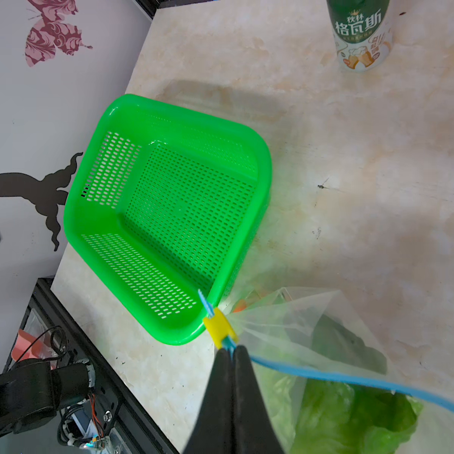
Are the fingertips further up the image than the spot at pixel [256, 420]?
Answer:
yes
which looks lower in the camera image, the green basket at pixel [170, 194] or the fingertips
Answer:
the fingertips
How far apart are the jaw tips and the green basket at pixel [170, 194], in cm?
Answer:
40.7 cm
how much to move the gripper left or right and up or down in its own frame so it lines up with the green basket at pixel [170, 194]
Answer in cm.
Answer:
left: 10.9 cm and down: 9.4 cm
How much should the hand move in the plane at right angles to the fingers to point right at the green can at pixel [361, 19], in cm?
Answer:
right: 14.1 cm and up: 13.9 cm
